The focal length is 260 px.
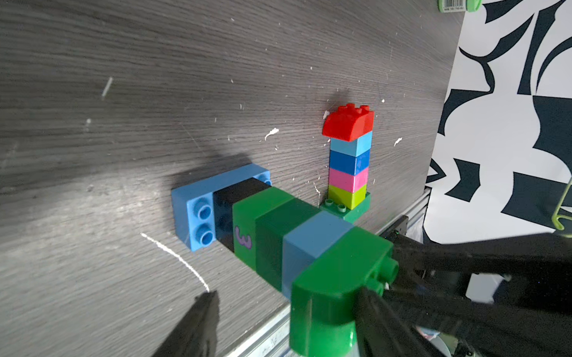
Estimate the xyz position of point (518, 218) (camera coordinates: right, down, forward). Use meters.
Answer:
(0.566, 0.090, 0.645)

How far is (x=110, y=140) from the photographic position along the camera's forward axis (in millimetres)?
121

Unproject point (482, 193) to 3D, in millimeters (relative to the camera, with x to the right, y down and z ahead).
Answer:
(507, 34, 676)

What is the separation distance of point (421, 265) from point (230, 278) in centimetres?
14.3

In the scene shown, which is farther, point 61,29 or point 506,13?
point 506,13

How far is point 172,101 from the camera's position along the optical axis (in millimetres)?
137

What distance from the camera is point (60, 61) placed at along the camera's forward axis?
10.0 centimetres

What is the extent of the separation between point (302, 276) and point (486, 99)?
0.75 meters

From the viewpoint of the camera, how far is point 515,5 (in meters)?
0.56

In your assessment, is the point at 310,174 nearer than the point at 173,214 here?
No

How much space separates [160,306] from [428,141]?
1.997 ft

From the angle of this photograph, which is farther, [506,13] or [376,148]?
[506,13]

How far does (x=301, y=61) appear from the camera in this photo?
0.669 feet

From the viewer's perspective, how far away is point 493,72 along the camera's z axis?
608 millimetres

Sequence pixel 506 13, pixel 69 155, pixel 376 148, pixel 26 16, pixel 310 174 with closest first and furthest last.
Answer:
pixel 26 16, pixel 69 155, pixel 310 174, pixel 376 148, pixel 506 13

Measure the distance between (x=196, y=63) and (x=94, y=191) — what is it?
80 millimetres

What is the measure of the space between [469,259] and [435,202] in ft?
2.36

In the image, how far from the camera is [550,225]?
61.1cm

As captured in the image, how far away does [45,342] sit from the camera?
0.413ft

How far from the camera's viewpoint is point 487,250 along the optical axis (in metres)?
0.12

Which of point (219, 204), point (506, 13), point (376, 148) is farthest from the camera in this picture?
point (506, 13)

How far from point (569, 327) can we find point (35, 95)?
0.651 ft

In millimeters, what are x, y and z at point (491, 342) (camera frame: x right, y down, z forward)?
(68, 50, 90)
